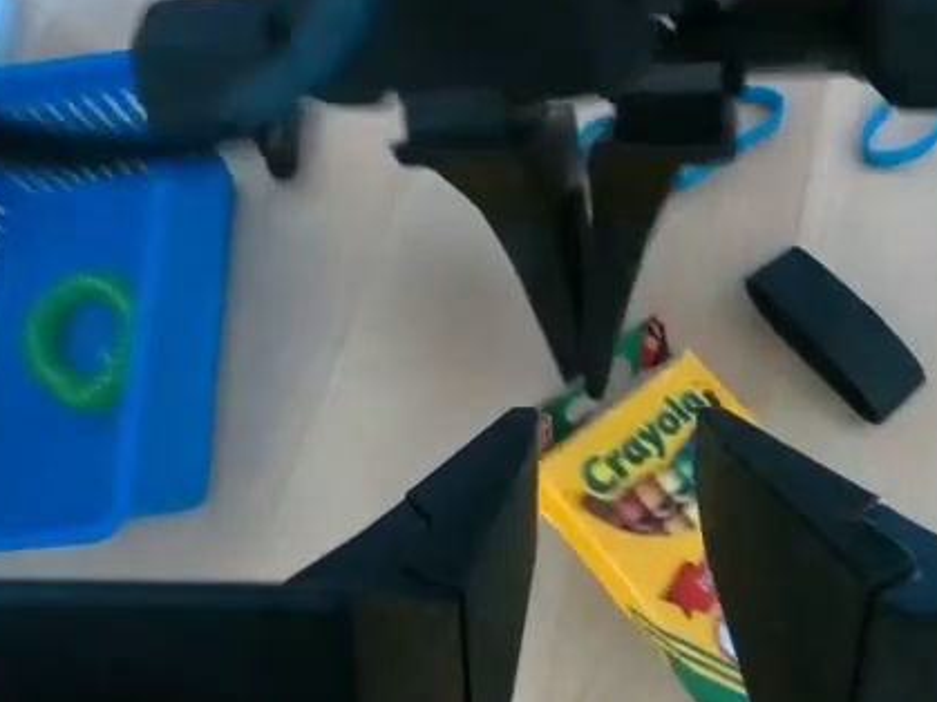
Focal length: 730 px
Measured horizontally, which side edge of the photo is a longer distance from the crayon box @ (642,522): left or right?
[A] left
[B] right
A
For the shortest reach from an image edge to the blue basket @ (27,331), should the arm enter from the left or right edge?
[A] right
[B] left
B
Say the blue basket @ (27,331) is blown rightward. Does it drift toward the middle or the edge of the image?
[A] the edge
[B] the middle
B
